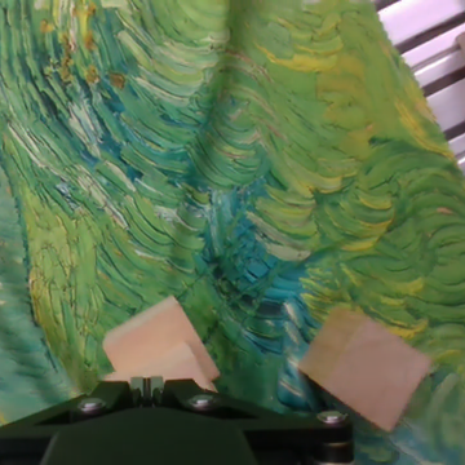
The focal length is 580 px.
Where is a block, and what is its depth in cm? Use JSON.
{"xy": [364, 366], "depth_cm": 40.5}
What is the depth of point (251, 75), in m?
0.464
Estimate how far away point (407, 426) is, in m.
0.466
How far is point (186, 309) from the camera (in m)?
0.459
